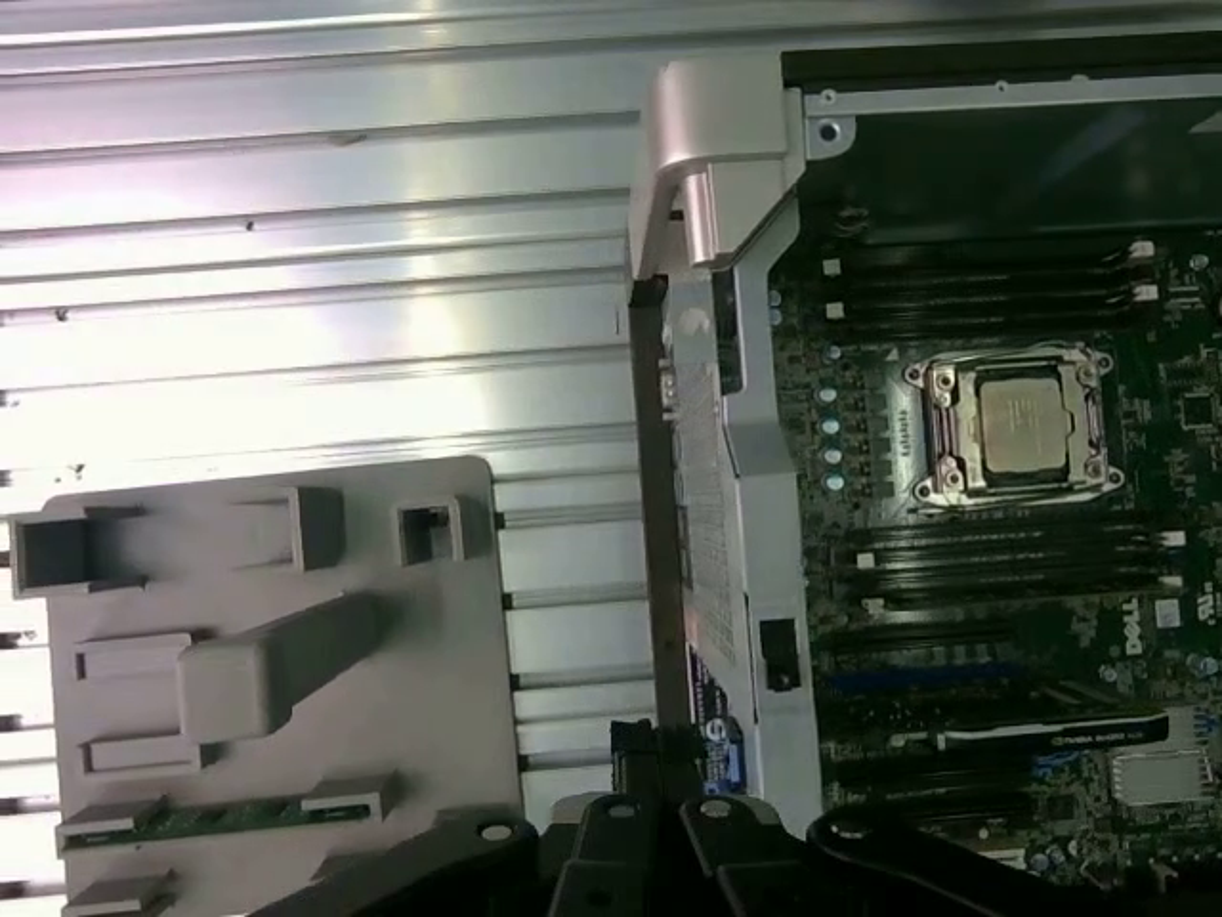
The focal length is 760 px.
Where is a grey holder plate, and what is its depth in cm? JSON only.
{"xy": [442, 631], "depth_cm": 36.4}
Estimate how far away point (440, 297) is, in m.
0.376
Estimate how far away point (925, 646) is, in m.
0.356
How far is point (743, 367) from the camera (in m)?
0.224
